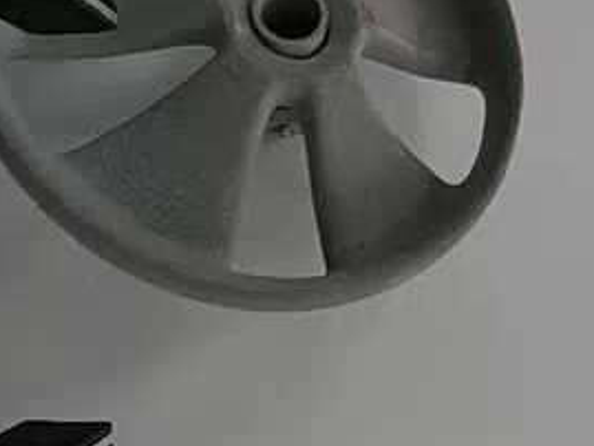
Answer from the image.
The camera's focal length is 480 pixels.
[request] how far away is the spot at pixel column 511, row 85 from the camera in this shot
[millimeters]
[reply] Roughly 274 millimetres.
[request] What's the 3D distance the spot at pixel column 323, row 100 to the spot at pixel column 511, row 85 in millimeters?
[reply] About 123 millimetres, straight-line.
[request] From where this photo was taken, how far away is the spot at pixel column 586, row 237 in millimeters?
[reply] It's 350 millimetres away.
